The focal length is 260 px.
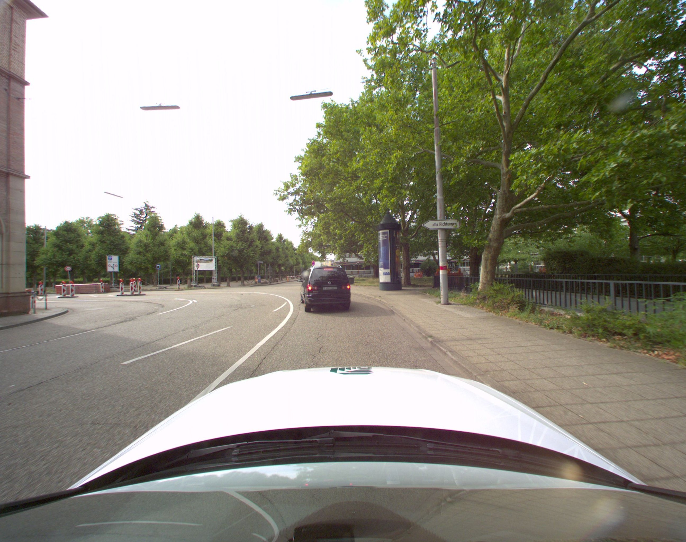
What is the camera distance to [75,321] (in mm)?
9671

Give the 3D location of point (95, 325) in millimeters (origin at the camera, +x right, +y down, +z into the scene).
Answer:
(-8459, 1839, 8610)

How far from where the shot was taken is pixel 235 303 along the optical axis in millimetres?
13421

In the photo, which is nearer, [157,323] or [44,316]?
[157,323]

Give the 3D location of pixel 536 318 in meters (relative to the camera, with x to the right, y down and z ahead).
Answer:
(4.50, 1.15, 6.11)

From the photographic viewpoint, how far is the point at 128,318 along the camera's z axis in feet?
32.0

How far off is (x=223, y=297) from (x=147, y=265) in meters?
27.2

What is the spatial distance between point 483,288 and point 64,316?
17.3 meters

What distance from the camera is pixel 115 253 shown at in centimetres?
3782

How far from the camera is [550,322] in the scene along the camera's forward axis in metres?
6.04

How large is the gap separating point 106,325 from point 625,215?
21914 mm

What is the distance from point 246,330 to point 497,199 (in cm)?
892

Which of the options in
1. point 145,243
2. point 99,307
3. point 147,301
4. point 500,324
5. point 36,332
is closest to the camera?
point 500,324

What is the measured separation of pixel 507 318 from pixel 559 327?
1.34 metres

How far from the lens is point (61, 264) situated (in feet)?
123

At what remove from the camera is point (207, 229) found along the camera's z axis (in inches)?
1521

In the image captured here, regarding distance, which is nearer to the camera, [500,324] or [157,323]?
[500,324]

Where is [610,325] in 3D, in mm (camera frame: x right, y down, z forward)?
(4507, 954, 4396)

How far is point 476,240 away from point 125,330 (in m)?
11.2

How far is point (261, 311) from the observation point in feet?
33.6

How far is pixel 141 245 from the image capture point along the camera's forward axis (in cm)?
3521

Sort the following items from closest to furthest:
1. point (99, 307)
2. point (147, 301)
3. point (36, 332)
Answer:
point (36, 332) → point (99, 307) → point (147, 301)
